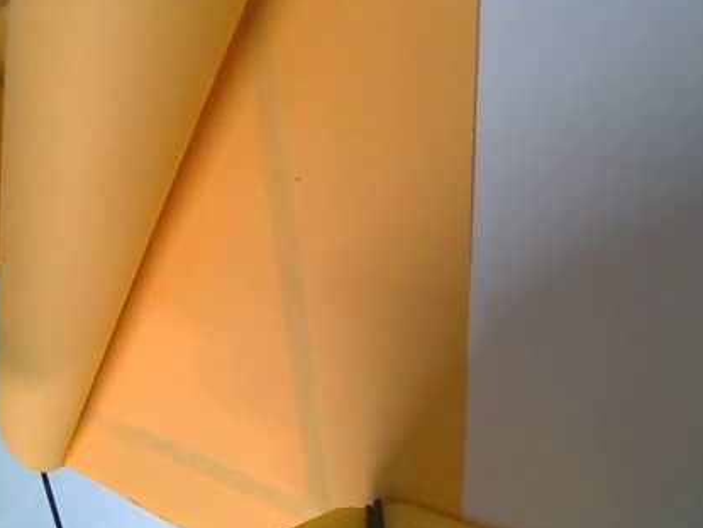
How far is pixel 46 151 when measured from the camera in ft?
0.265

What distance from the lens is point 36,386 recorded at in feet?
0.386

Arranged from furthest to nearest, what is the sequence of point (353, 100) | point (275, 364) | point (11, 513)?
point (11, 513)
point (275, 364)
point (353, 100)

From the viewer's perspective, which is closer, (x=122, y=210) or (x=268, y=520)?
(x=122, y=210)

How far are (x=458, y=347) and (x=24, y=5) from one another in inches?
2.34

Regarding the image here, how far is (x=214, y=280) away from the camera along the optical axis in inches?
3.96

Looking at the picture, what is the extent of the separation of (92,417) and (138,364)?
0.028 m

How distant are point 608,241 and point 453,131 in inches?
0.75

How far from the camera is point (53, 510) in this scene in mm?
174

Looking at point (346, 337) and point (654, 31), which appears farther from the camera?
point (346, 337)

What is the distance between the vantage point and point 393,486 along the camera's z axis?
3.50 inches

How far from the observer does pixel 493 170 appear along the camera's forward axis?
0.067 meters

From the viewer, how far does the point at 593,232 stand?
0.062 meters

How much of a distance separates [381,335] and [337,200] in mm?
17

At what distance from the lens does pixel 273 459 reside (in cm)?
10.5

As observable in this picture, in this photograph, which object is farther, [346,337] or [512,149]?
[346,337]

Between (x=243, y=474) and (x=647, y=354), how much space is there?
0.073 m

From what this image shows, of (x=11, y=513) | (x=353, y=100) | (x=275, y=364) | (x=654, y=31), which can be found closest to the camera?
(x=654, y=31)

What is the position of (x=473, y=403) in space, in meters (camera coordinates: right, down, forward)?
(0.014, 0.016, 0.077)

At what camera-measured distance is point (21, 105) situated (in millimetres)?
79

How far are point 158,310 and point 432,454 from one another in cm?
5.4

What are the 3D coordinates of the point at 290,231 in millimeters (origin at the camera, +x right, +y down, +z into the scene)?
(-8, -4, 88)

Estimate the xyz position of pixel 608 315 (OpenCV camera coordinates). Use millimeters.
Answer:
(25, 5, 64)
